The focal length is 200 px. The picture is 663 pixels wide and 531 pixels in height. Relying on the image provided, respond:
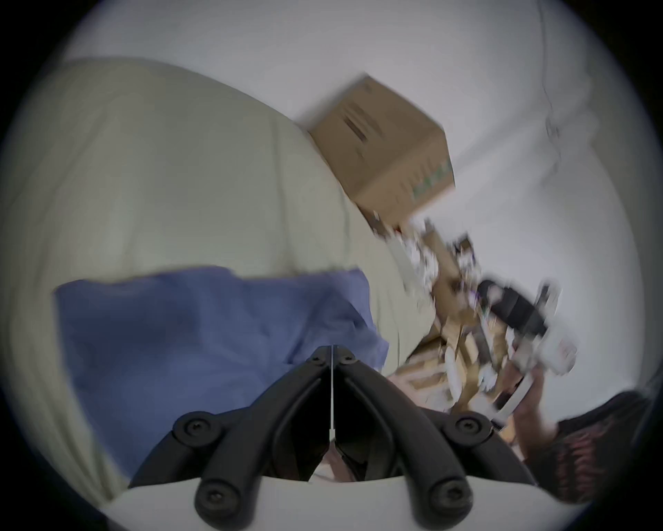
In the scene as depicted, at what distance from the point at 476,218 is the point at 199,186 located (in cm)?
326.1

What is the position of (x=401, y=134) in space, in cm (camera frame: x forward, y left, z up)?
(66.8, -29.2, 55.1)

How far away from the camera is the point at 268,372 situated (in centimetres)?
19.8

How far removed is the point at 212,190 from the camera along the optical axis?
26.4 cm

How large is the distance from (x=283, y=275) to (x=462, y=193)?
2.677 meters

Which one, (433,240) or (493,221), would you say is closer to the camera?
(433,240)

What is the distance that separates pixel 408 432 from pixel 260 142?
2.075 feet

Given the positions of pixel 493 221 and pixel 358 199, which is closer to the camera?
pixel 358 199

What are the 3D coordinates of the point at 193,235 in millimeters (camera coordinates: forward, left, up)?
(210, 177, 39)

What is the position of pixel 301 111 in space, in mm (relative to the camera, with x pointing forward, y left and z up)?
(858, 164, 851)

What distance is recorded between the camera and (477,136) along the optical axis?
1.330 meters

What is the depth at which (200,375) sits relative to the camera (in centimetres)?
13.8

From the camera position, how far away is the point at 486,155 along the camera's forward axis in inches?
60.51

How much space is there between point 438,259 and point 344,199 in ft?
4.345

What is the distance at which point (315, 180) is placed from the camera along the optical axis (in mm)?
626

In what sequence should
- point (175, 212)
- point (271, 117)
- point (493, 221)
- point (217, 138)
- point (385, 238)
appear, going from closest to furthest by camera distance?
1. point (175, 212)
2. point (217, 138)
3. point (271, 117)
4. point (385, 238)
5. point (493, 221)

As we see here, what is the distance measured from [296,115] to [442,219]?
2.418 m

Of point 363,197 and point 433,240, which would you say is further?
point 433,240

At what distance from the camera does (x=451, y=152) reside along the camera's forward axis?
59.55 inches

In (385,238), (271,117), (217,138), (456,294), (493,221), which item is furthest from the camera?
(493,221)

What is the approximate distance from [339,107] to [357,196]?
602 mm

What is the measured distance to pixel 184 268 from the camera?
0.183 meters

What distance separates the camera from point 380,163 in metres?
0.727
